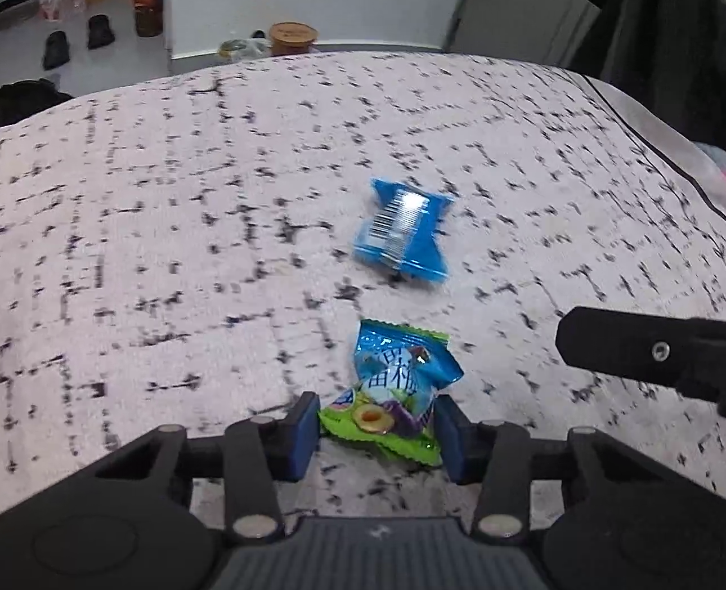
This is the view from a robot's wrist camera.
measured depth of point column 551, row 27: 88 centimeters
farther from camera (point column 621, row 15 vs point column 207, row 319): point column 621, row 15
camera depth of point column 623, row 228: 24 centimeters
front-most of point column 286, row 106, point column 40, row 200: point column 40, row 200
depth reading for point column 131, row 52: 114 centimeters
point column 207, row 319 → point column 131, row 52 length: 151 centimeters
Euclidean point column 40, row 200–point column 621, row 15: 61 centimeters
